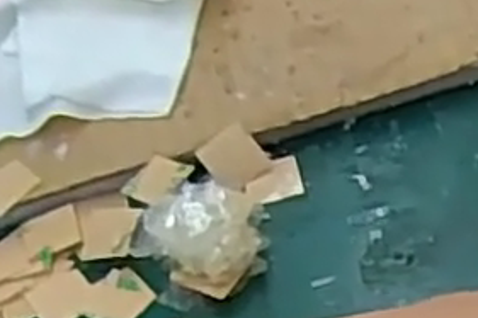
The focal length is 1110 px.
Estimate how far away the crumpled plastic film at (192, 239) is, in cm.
27.9
